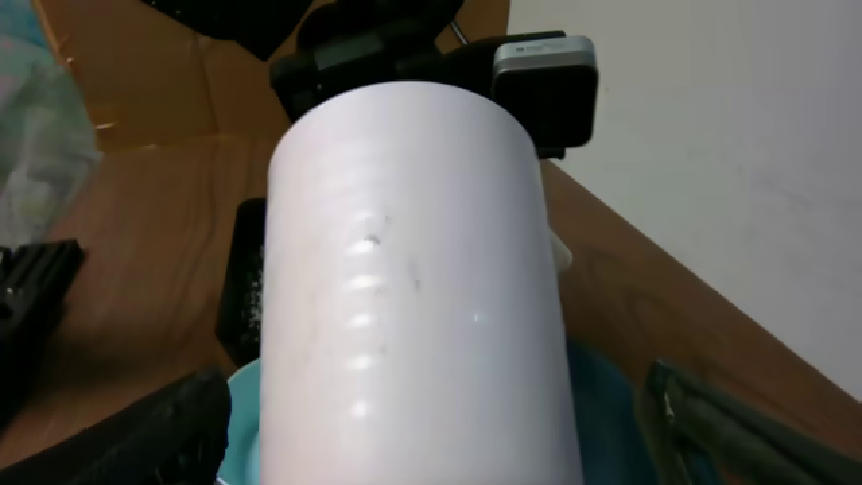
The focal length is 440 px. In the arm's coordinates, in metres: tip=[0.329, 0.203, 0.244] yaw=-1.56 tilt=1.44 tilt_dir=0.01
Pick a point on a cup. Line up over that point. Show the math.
Cup: at (419, 282)
Spot straight below the gripper: (426, 401)
Error right in the image ≈ -0.002 m
Error up in the image ≈ 0.000 m
Image right, in the arm's axes = (cos(yaw), sin(yaw)) = (cos(-1.56), sin(-1.56)) = (0.011, -1.000)
Image up, in the arm's axes = (-sin(yaw), cos(yaw)) = (1.000, 0.011)
Move = error right · image right + error up · image up = -0.002 · (0.011, -1.000) + 0.000 · (1.000, 0.011) = (0.000, 0.002) m
Goal = tip + move = (0.329, 0.203) + (0.000, 0.002) = (0.329, 0.205) m
Distance to move = √(0.000² + 0.002²) = 0.002 m
Lined up before the move (within 0.02 m)? 0.002 < 0.02, so yes
